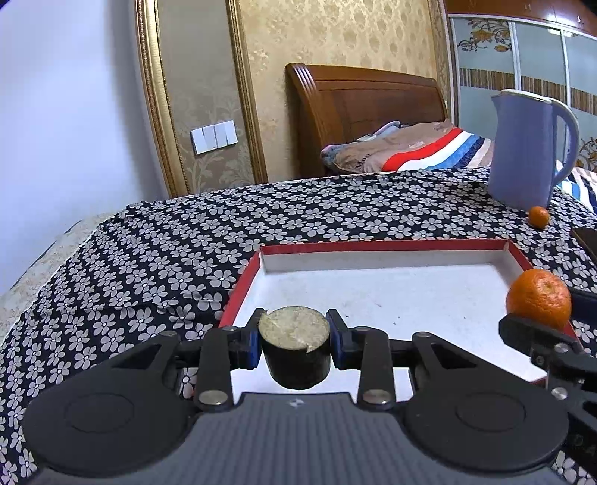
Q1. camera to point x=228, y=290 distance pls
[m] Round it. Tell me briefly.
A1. 0.31 metres, roughly.

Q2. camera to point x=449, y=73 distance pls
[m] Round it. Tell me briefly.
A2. 2.23 metres, roughly.

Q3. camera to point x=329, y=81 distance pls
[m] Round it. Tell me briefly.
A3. 1.18 metres, roughly.

